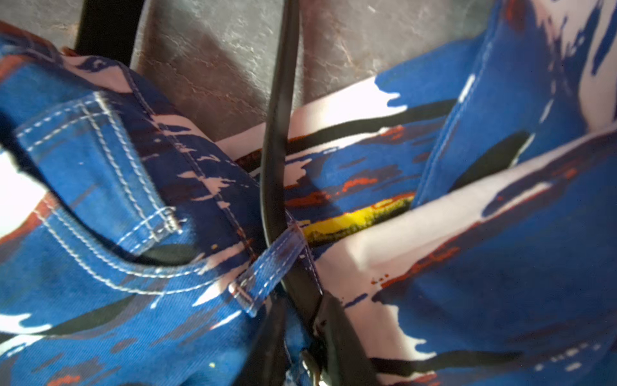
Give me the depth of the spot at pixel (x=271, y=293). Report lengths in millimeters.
around 93 mm

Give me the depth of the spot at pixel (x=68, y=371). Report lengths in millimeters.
around 84 mm

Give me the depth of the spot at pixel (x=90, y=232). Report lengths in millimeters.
around 81 mm

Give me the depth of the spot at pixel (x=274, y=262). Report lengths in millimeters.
around 93 mm

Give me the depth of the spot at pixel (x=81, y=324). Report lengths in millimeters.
around 82 mm

